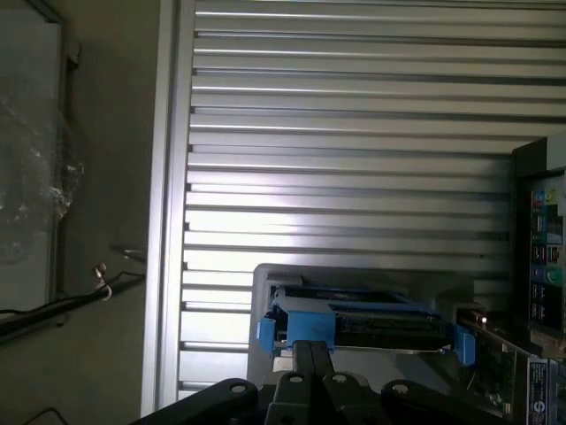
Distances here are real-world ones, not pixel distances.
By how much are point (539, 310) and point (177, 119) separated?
38.9 cm

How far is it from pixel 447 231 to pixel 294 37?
0.827 feet

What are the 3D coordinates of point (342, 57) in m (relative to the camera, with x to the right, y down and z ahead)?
(0.062, -0.163, 0.356)

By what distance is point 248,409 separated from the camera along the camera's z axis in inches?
3.89

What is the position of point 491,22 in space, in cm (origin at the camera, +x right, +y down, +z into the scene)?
(21.5, -20.0, 35.4)

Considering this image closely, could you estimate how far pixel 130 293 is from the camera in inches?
46.03

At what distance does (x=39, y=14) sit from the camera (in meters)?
1.134

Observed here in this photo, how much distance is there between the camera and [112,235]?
1.161 metres

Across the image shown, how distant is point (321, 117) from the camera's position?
1.160 ft

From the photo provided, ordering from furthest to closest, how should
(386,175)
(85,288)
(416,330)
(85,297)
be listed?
(85,288)
(85,297)
(386,175)
(416,330)

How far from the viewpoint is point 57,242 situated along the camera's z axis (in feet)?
3.641

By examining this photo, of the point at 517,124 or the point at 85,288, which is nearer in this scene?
the point at 517,124

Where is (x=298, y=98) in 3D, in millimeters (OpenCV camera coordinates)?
(16, -120, 355)

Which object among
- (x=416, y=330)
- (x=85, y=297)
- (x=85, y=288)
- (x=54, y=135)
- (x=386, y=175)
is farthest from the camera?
(x=85, y=288)

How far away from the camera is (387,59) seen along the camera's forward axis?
355mm

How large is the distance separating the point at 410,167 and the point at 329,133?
0.291 feet

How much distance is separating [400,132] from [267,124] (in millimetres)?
135

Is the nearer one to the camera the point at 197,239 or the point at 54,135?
the point at 197,239

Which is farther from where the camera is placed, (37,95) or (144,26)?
(144,26)

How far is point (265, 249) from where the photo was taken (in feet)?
1.144

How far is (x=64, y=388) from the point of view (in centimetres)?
116.7

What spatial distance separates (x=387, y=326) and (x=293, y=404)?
4.52 inches

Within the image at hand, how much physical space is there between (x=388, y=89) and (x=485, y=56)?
105 millimetres
